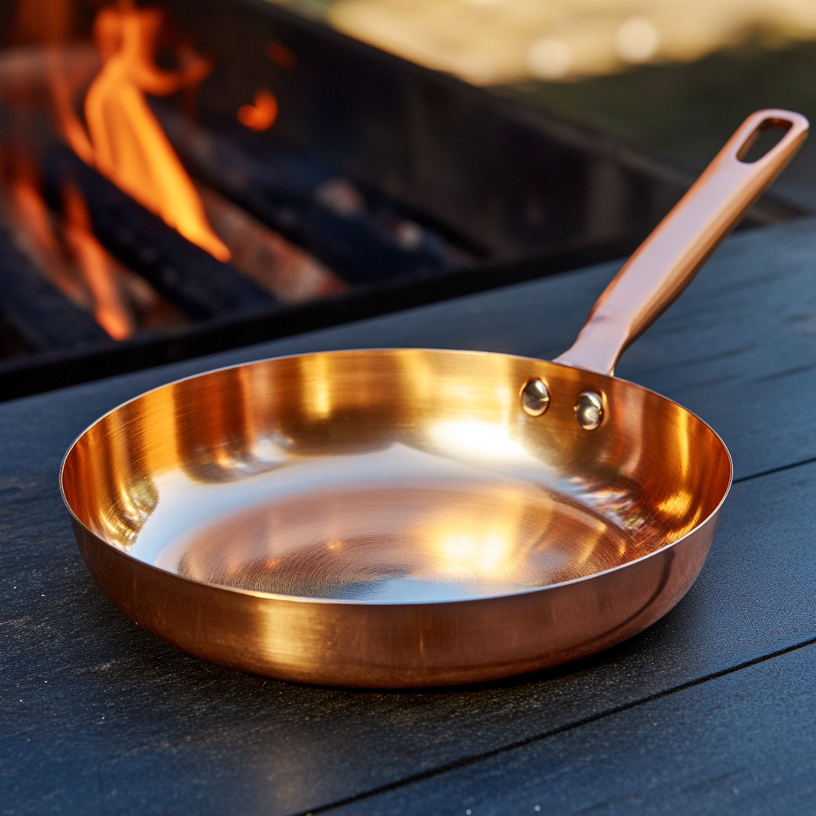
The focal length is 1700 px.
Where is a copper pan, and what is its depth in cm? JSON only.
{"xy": [421, 487], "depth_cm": 70.0}
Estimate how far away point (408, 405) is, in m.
0.74
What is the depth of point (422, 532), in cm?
65.8
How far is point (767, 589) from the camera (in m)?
0.62
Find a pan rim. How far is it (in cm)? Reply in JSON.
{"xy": [406, 606], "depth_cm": 52.1}
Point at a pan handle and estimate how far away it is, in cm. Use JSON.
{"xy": [684, 241], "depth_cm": 73.4}
